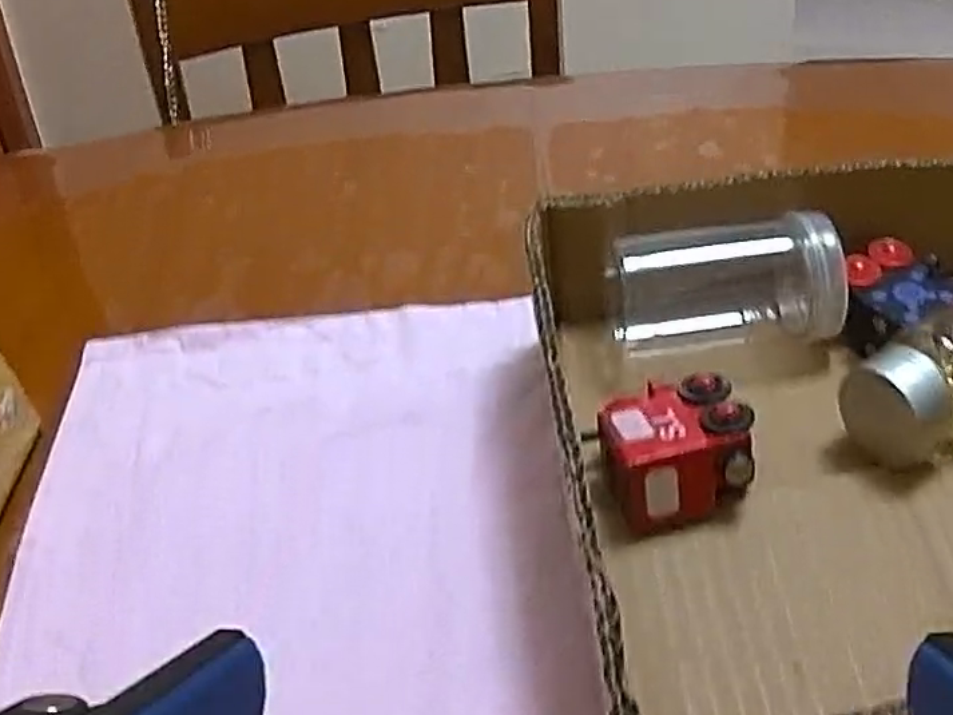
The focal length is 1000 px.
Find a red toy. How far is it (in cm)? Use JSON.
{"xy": [675, 444], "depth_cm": 31.9}
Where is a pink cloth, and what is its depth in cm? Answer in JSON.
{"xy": [341, 487], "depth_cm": 37.2}
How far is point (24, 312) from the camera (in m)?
0.48
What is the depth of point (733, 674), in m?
0.29
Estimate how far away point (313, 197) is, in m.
0.54
